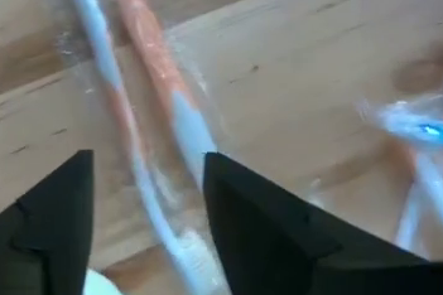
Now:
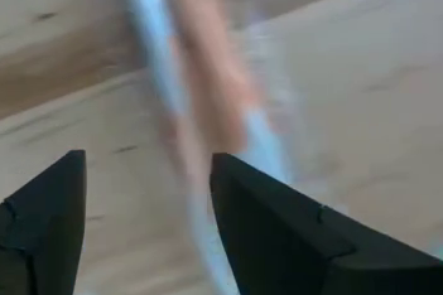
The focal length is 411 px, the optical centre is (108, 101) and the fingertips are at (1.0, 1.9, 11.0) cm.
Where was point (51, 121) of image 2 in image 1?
[0, 111]
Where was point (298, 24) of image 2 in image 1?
[200, 27]
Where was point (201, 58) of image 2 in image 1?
[141, 58]
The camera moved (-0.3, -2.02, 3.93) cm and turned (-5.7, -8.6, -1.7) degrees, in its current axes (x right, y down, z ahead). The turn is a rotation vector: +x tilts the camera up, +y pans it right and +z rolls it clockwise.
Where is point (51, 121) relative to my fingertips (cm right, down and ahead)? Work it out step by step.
Match in image 1: (0, 111)
Lens distortion: small
With the camera's turn undone = (0, 111) rotated by (5.7, 8.6, 1.7) degrees = (64, 68)
Parallax in y = 68 − 121 = -53 px
Pixels from centre = 68 − 101 = -33 px
Depth = (focal length × move down − pixels from centre × move ahead) ÷ parallax = (411 × (-2.02) − (-33) × 3.93) ÷ (-53) = (-830.22 − (-129.69)) ÷ (-53) = -700.53 ÷ (-53) = 13.2 cm
Right of the camera = (x − centre x) × depth ÷ focal length = (51 − 108) × 13.2 ÷ 411 = -1.8 cm
Down from the camera = (y − centre y) × depth ÷ focal length = (121 − 101) × 13.2 ÷ 411 = 0.6 cm
Offset = (right, down, depth) − fingertips = (-1.8, 0.6, 13.2) − (1.0, 1.9, 11.0) = (-2.8, -1.3, 2.2) cm
Would the fingertips close on that exact spot? no
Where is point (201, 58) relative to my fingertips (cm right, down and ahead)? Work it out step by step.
Match in image 1: (141, 58)
Lens distortion: small
With the camera's turn undone = (141, 58) rotated by (5.7, 8.6, 1.7) degrees = (207, 16)
Parallax in y = 16 − 58 = -42 px
Pixels from centre = 16 − 101 = -85 px
Depth = (focal length × move down − pixels from centre × move ahead) ÷ parallax = (411 × (-2.02) − (-85) × 3.93) ÷ (-42) = (-830.22 − (-334.05)) ÷ (-42) = -496.17 ÷ (-42) = 11.8 cm
Right of the camera = (x − centre x) × depth ÷ focal length = (201 − 108) × 11.8 ÷ 411 = 2.7 cm
Down from the camera = (y − centre y) × depth ÷ focal length = (58 − 101) × 11.8 ÷ 411 = -1.2 cm
Offset = (right, down, depth) − fingertips = (2.7, -1.2, 11.8) − (1.0, 1.9, 11.0) = (1.7, -3.1, 0.8) cm
Would the fingertips close on that exact spot? no
